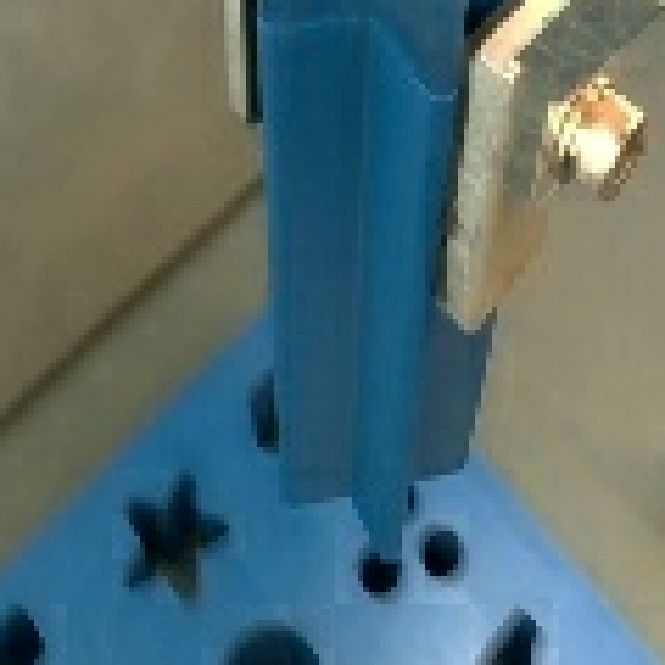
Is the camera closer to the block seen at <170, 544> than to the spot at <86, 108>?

yes

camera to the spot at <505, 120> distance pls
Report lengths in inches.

4.2

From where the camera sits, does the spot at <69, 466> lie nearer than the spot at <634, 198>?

yes

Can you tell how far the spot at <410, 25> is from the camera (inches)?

4.7

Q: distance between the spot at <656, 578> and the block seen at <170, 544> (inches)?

9.0

